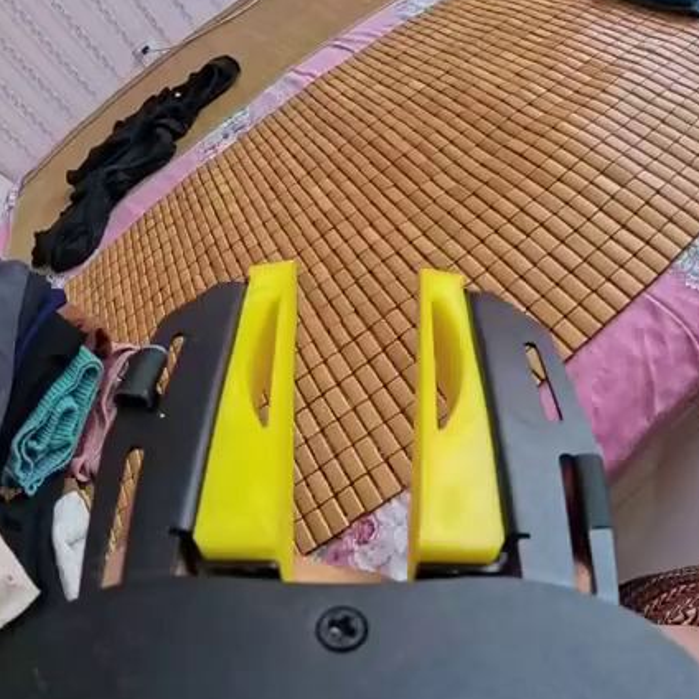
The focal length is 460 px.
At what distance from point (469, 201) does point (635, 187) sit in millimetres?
255

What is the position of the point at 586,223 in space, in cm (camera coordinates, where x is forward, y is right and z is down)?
(57.8, 33.0, -16.6)

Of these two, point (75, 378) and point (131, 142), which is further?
point (131, 142)

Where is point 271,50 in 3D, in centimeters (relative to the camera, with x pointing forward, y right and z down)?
(120.5, -24.7, -89.6)

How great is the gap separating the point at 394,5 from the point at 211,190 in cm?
72.9

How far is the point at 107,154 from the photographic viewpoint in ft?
3.914

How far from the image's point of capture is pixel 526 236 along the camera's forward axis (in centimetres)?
61.2

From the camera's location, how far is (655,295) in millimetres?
501

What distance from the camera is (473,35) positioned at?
0.849m

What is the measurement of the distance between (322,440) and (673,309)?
1.562 feet

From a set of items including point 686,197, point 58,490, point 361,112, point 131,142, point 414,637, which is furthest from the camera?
point 131,142

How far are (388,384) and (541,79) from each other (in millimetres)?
626

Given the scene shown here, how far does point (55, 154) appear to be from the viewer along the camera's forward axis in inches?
63.15

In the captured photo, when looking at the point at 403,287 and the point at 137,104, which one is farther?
the point at 137,104

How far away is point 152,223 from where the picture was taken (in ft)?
3.361

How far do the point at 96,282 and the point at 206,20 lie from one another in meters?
1.405

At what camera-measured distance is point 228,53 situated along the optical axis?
1.323m

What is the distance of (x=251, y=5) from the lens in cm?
148.1

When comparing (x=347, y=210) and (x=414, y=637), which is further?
(x=347, y=210)

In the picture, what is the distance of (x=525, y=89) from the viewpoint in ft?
2.370

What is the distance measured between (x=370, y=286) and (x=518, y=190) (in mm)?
271

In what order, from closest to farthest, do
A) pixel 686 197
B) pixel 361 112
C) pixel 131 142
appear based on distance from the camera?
pixel 686 197 < pixel 361 112 < pixel 131 142

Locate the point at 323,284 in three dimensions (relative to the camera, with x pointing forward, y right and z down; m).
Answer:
(0.727, -0.041, -0.102)
